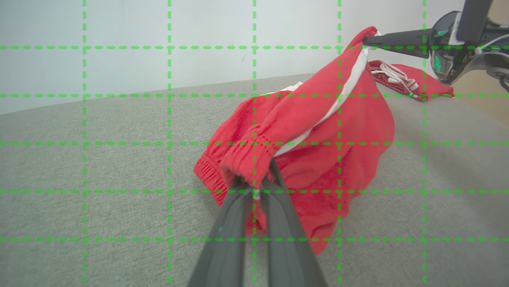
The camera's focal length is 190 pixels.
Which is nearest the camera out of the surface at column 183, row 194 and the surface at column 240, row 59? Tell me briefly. The surface at column 183, row 194 is closest.
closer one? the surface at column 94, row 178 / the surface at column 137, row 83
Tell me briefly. The nearer one is the surface at column 94, row 178.
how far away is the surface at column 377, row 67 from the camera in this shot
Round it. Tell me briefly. The surface at column 377, row 67 sits about 0.48m away.
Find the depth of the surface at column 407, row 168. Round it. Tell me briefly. The surface at column 407, row 168 sits about 0.26m away.
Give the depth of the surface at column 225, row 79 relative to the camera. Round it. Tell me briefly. It's 0.59m away.
